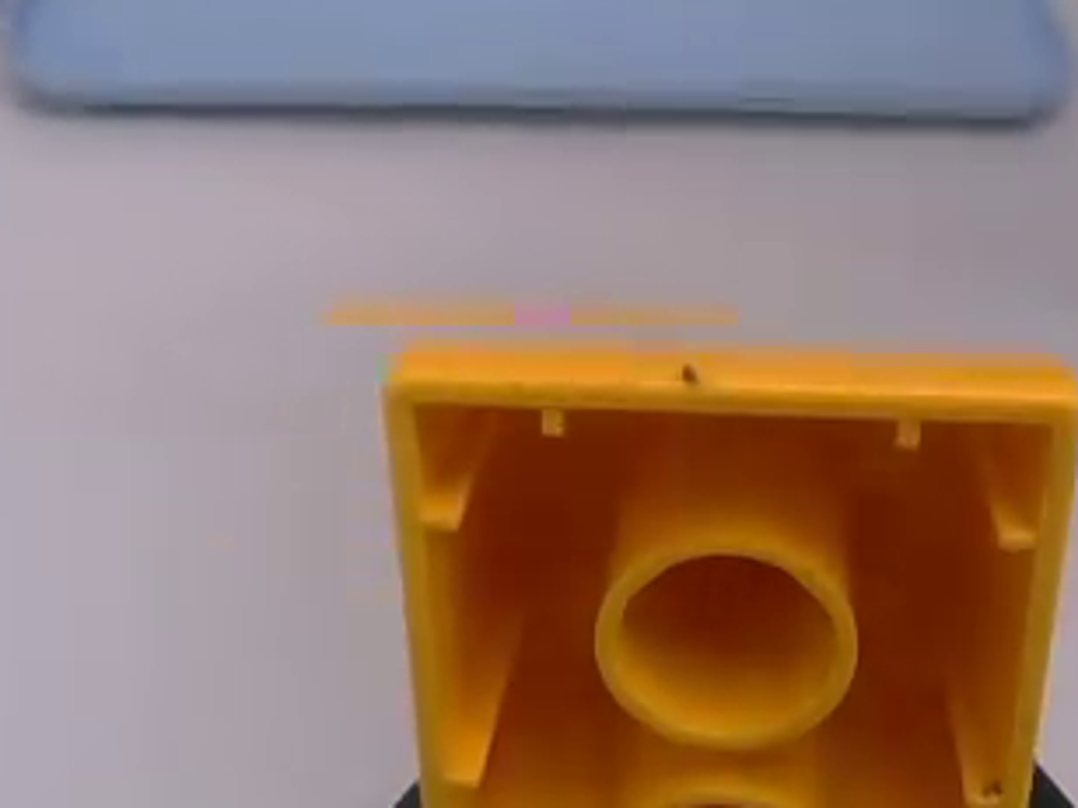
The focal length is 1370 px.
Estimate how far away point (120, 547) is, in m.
0.331
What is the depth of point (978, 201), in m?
0.464
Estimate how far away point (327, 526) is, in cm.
34.1
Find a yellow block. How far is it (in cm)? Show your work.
Pixel: (733, 596)
Endpoints: (421, 755), (1030, 755)
Apparent size = 1030 - 421 = 609 px
Physical size ≈ 3.1 cm
Distance from the camera = focal length × physical size / apparent size = 1370 × 3.1 / 609 = 7.0 cm
